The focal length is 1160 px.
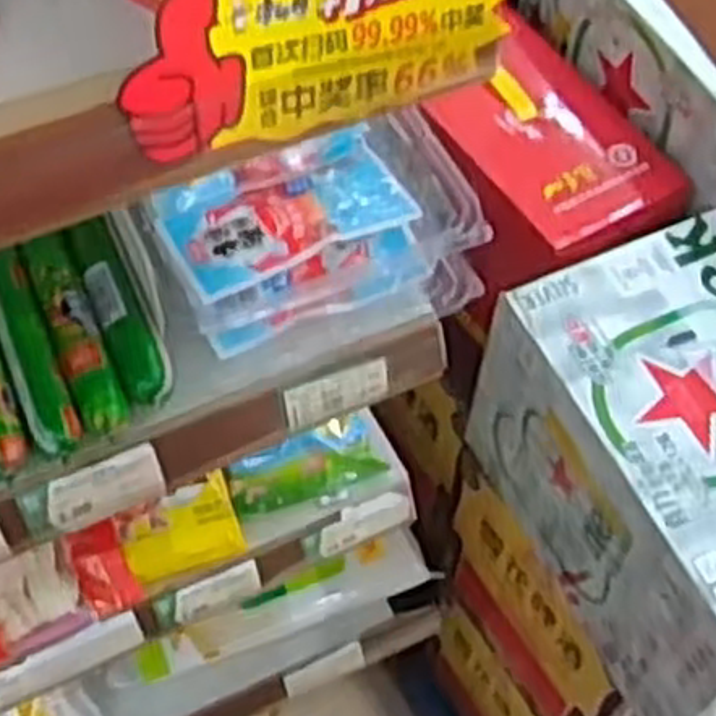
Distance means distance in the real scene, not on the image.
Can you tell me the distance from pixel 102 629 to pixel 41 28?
0.44m

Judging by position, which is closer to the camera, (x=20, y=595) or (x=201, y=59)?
(x=201, y=59)

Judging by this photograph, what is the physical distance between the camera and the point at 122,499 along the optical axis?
593 millimetres

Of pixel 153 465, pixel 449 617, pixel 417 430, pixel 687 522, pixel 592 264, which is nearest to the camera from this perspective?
pixel 153 465

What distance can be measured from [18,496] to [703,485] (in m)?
0.39

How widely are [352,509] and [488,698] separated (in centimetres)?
56.3

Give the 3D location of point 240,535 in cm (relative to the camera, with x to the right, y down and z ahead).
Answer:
(-7.8, 11.7, 77.0)

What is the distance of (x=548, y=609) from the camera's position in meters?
0.97

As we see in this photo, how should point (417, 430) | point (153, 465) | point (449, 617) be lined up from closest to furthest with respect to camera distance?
1. point (153, 465)
2. point (417, 430)
3. point (449, 617)

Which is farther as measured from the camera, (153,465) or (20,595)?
(20,595)

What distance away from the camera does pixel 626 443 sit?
71.5 cm

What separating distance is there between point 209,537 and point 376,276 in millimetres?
232

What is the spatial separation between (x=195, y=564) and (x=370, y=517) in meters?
0.12

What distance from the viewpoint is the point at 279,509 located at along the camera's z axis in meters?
0.79

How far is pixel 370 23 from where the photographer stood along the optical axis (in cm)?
39.9

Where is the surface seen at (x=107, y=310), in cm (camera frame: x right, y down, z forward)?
(-13.1, -2.5, 60.5)

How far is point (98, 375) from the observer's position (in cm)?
58.3

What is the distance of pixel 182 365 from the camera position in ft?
1.98

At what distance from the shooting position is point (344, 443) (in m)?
0.80

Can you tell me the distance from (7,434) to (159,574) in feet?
0.68

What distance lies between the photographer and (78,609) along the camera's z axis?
2.396 ft

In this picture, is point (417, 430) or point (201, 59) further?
point (417, 430)

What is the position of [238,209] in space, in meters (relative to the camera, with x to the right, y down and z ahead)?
(-0.064, -0.080, 0.619)
